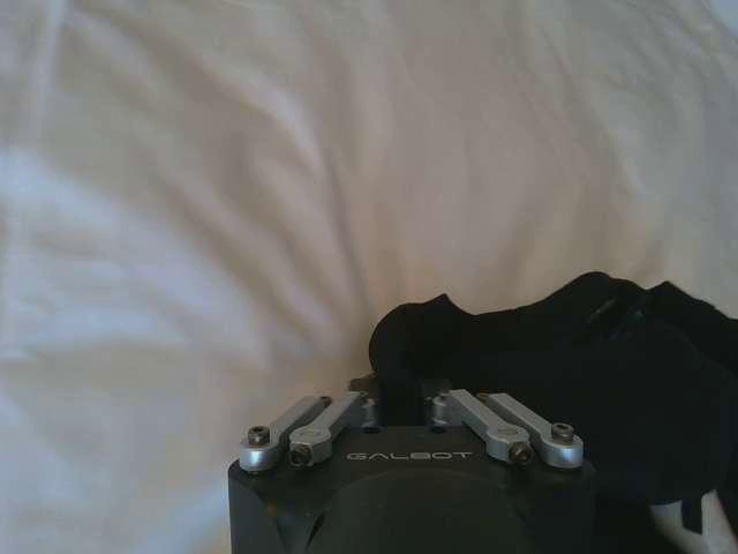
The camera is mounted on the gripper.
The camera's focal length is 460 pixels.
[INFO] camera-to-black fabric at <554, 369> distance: 20.8 centimeters
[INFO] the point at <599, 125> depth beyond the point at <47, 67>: 14.9 centimeters
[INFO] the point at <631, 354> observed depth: 20.5 centimeters
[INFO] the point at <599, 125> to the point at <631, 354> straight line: 24.4 centimeters
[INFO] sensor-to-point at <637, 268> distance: 30.5 centimeters
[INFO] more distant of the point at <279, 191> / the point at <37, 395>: the point at <279, 191>
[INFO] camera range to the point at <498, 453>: 12.5 centimeters
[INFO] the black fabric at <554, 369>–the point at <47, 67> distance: 28.6 centimeters
